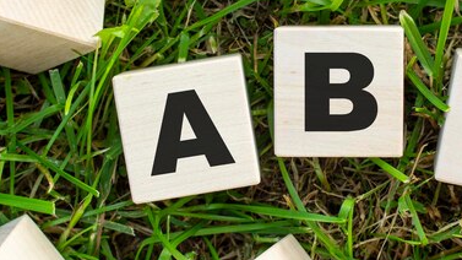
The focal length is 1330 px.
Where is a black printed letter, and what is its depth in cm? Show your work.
Location: (188, 147)
Edges: (179, 92), (191, 156)
Apparent span = √((191 − 179)² + (156 − 92)²) = 65 px
Real span ≈ 2.0 cm
Distance from the camera = focal length × real span ÷ apparent span = 1330 × 2.0 ÷ 65 = 40.9 cm
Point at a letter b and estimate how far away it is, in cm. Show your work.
Location: (338, 92)
Edges: (335, 53), (342, 131)
Apparent span = √((342 − 335)² + (131 − 53)²) = 78 px
Real span ≈ 2.4 cm
Distance from the camera = focal length × real span ÷ apparent span = 1330 × 2.4 ÷ 78 = 40.9 cm
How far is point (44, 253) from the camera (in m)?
0.413
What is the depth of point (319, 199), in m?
0.432
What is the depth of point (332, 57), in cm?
39.9
